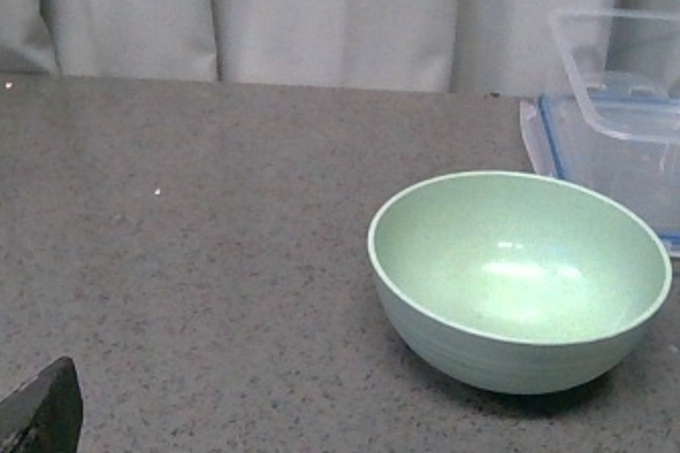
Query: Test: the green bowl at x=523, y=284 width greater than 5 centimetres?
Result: Yep
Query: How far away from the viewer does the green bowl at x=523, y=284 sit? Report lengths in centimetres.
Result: Approximately 42.2 centimetres
